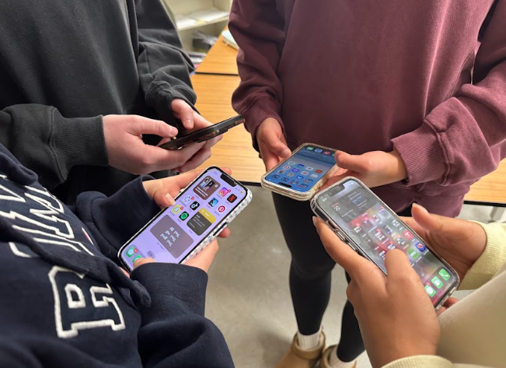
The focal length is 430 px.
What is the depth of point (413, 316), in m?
0.269
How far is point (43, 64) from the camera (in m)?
0.367
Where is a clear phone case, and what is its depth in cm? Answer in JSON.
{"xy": [357, 248], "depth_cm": 34.6}
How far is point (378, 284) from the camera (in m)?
0.291
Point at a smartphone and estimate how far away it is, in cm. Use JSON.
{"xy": [381, 235], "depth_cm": 36.3}
